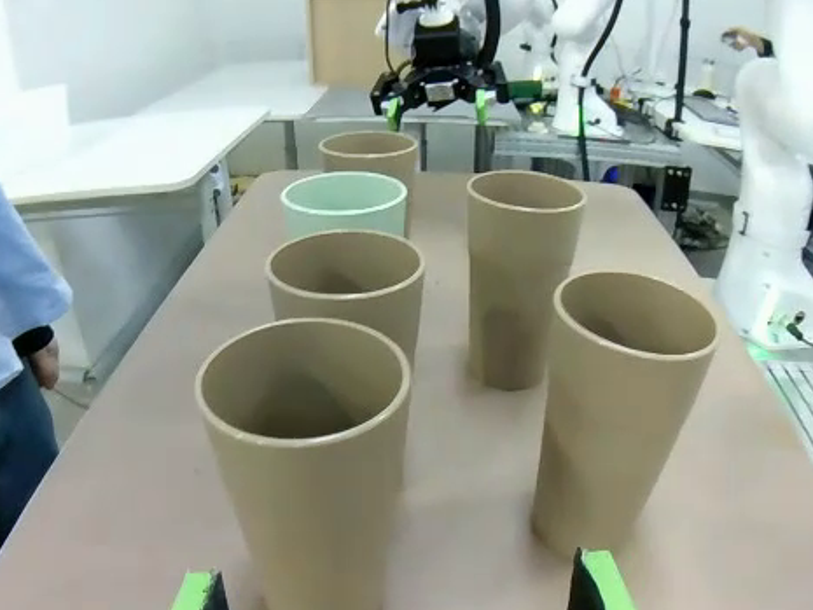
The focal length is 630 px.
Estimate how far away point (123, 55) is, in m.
2.149
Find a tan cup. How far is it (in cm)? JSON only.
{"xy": [635, 416], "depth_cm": 28.1}
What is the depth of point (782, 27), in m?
0.540
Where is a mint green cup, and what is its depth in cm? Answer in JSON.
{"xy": [347, 194], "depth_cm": 47.0}
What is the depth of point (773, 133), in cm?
64.4
